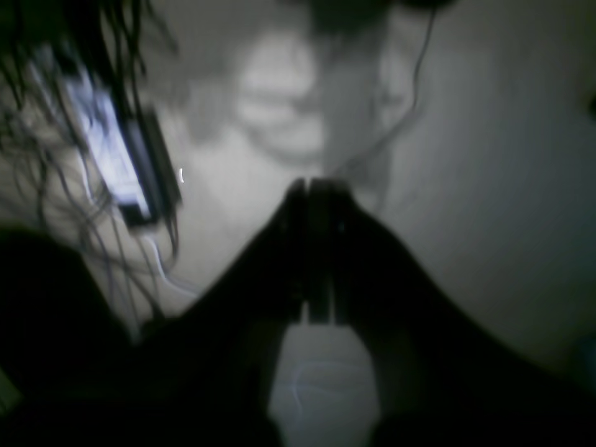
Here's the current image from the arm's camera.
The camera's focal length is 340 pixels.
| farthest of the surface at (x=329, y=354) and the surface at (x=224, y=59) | surface at (x=329, y=354) |
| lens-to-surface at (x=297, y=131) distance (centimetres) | 23 |
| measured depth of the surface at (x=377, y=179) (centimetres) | 25 |
